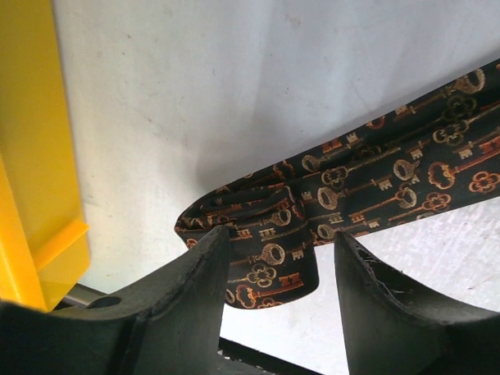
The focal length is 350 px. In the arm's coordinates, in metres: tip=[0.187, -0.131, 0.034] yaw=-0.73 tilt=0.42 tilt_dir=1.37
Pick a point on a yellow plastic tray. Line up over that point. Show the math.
Yellow plastic tray: pixel (1, 112)
Where the gripper would land: (279, 239)
Offset right in the image: about -0.105 m
Offset up in the image: about 0.052 m
Image right, in the arm's axes = (cos(yaw), sin(yaw)) = (cos(-0.73), sin(-0.73)) = (0.745, -0.667)
Image up, in the arm's axes = (-sin(yaw), cos(yaw)) = (0.667, 0.745)
Move = offset right * image right + offset up * image up = -0.105 * (0.745, -0.667) + 0.052 * (0.667, 0.745) = (-0.044, 0.109) m
Goal = tip + move = (0.187, -0.131) + (-0.044, 0.109) = (0.143, -0.022) m
Distance to move = sqrt((-0.044)^2 + 0.109^2) = 0.118 m
Already lined up (within 0.02 m)? 0.118 >= 0.02, so no
